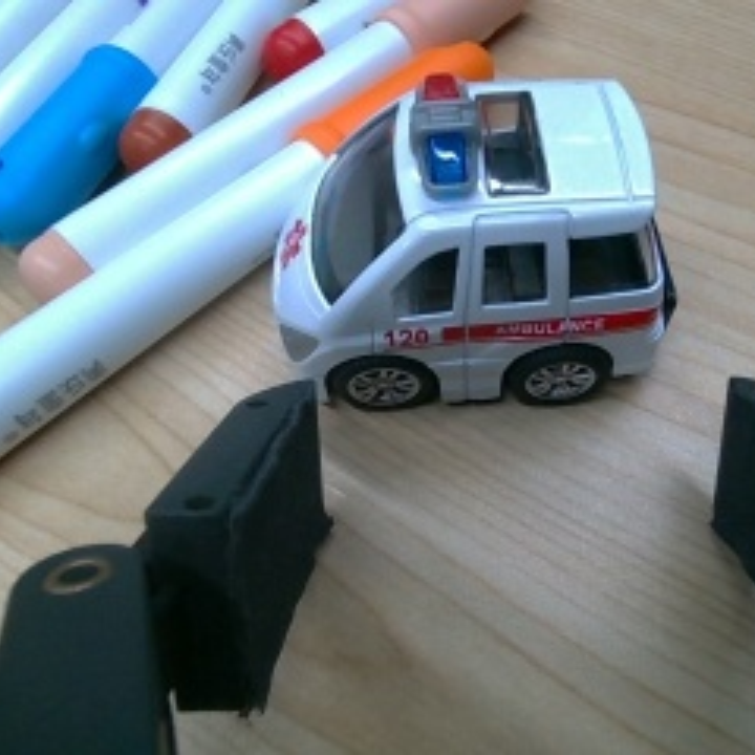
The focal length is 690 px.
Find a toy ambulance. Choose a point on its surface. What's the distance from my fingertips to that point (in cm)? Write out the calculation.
Where the fingertips would meet: at (515, 417), depth ≈ 11.2 cm
Toy ambulance: at (473, 287), depth ≈ 9.6 cm
Ahead = object depth - fingertip depth = 9.6 - 11.2 = -1.6 cm
Right of the fingertips ≈ -0.7 cm
Down from the fingertips ≈ -1.9 cm
Straight-line distance = √(ahead² + right² + down²) = √((-1.6)² + (-0.7)² + (-1.9)²) = 2.6 cm
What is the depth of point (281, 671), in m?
0.098
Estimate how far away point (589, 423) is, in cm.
11.7
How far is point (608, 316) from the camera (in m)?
0.102
